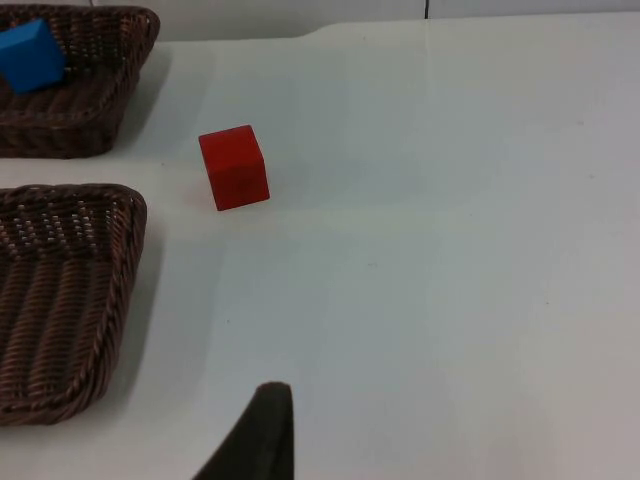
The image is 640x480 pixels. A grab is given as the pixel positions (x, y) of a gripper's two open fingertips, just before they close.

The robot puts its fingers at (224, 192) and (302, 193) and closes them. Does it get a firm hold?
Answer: No

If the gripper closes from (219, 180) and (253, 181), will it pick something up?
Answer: No

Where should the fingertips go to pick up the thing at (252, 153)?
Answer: [[196, 182], [273, 164]]

